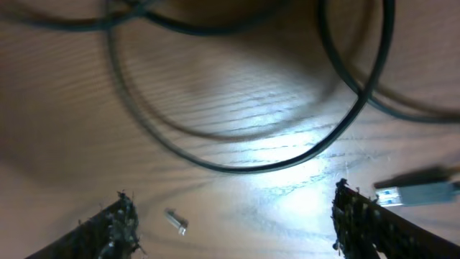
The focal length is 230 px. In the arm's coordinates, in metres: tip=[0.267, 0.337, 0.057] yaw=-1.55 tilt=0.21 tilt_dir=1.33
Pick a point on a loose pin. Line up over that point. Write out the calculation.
Loose pin: pixel (174, 221)
Going straight down, the gripper lands at: (248, 145)
Error right in the picture ~ -0.061 m
Error up in the picture ~ -0.079 m
Picture right, in the arm's axes = (cos(yaw), sin(yaw)) = (cos(-1.55), sin(-1.55)) = (0.021, -1.000)
Picture up, in the arm's axes = (-sin(yaw), cos(yaw)) = (1.000, 0.021)
Move = error right * picture right + error up * picture up = -0.061 * (0.021, -1.000) + (-0.079) * (1.000, 0.021) = (-0.080, 0.059) m
Target = tip + move = (0.267, 0.337) + (-0.080, 0.059) = (0.187, 0.396) m
Distance to move = sqrt((-0.080)**2 + 0.059**2) = 0.099 m
Already lined up (within 0.02 m)? 0.099 >= 0.02, so no
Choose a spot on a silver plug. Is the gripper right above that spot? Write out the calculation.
Silver plug: pixel (413, 193)
Going straight down, the gripper lands at: (248, 145)
Error right in the picture ~ 0.106 m
Error up in the picture ~ -0.025 m
Picture right, in the arm's axes = (cos(yaw), sin(yaw)) = (cos(-1.55), sin(-1.55)) = (0.021, -1.000)
Picture up, in the arm's axes = (-sin(yaw), cos(yaw)) = (1.000, 0.021)
Move = error right * picture right + error up * picture up = 0.106 * (0.021, -1.000) + (-0.025) * (1.000, 0.021) = (-0.023, -0.107) m
Target = tip + move = (0.267, 0.337) + (-0.023, -0.107) = (0.244, 0.230) m
Distance to move = sqrt((-0.023)**2 + (-0.107)**2) = 0.109 m
Lined up (within 0.02 m)? 0.109 >= 0.02, so no
